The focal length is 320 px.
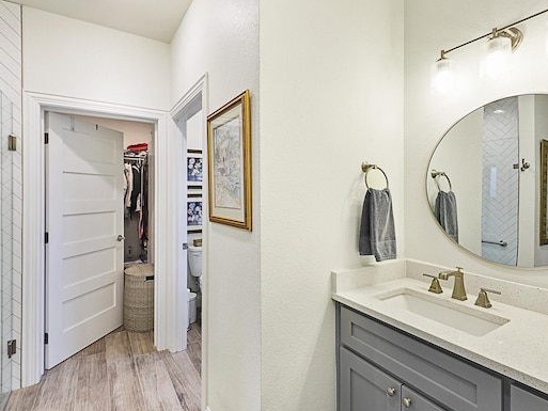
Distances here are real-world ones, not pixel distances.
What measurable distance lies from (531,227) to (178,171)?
2.42 m

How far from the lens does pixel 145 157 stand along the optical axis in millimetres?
4568

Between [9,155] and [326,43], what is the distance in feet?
7.44

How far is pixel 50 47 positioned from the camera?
7.58 feet

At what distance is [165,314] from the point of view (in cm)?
286

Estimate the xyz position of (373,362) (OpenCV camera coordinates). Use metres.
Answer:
(0.41, 0.65, 1.36)

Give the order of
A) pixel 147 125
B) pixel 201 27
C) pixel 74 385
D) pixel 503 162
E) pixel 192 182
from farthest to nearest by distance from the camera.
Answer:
pixel 147 125 → pixel 192 182 → pixel 74 385 → pixel 201 27 → pixel 503 162

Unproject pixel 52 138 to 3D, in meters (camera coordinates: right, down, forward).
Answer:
(-1.77, -0.54, 2.53)

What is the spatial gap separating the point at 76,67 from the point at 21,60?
1.09 ft

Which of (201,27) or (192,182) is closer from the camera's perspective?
(201,27)

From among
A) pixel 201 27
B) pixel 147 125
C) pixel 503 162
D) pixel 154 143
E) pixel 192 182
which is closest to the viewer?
pixel 503 162

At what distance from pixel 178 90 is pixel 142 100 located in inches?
16.6

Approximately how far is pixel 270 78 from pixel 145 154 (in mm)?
3743

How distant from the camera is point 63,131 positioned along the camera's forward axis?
262 cm

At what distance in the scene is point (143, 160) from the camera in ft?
14.9

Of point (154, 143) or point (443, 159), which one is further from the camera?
point (154, 143)

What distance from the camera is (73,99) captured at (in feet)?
7.86

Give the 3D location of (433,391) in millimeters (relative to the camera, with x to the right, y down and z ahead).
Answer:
(539, 628, 1118)

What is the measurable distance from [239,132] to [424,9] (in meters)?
1.24

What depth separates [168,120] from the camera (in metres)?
2.78

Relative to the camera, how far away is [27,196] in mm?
2306

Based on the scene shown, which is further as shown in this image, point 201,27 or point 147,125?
point 147,125

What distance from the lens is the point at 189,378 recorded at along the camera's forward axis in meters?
2.47
